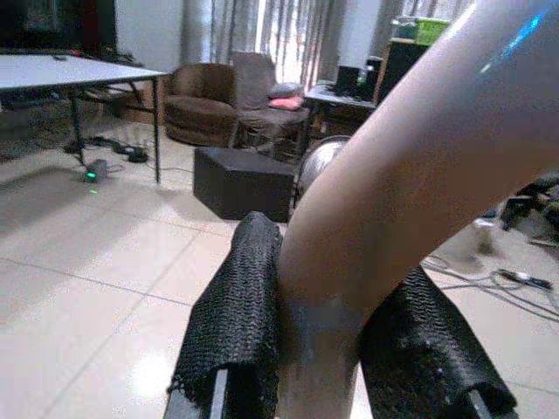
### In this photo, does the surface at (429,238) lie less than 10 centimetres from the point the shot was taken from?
Yes.

